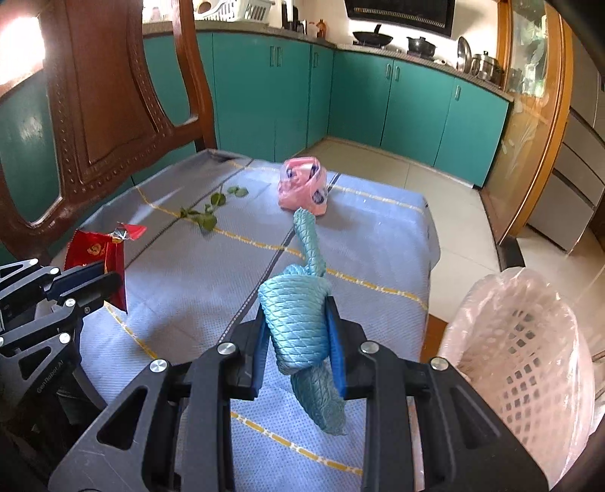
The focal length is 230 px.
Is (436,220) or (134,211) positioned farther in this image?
(436,220)

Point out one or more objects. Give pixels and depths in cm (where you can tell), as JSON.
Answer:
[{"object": "tiled floor", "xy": [453, 211], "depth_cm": 113.5}, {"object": "bunched light-blue cloth", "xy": [298, 322], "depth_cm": 9.6}, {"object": "green leafy sprig", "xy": [206, 211], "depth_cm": 29.9}, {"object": "pink-lined trash basket", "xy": [521, 352]}, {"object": "table", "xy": [378, 242], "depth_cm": 25.7}, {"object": "carved wooden chair", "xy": [101, 98]}]

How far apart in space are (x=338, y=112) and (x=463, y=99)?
3.073 ft

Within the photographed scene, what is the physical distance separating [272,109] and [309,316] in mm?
1127

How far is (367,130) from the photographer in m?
1.524

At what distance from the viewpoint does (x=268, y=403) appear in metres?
0.136

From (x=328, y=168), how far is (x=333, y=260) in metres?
1.225

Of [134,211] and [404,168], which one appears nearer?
[134,211]

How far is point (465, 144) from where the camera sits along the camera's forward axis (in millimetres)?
1206

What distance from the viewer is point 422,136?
1346 mm

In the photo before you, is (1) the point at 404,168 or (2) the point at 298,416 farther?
(1) the point at 404,168

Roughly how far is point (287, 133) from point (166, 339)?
4.103 ft

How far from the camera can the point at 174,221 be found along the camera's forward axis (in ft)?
0.943

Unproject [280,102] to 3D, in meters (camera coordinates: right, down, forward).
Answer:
(-0.098, -0.720, 1.009)

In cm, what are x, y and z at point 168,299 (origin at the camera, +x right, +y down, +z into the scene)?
(-12.9, 5.3, 19.8)

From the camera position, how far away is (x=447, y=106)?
3.665ft

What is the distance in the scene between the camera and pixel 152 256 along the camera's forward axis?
0.787 ft

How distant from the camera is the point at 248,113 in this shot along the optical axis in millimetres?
854
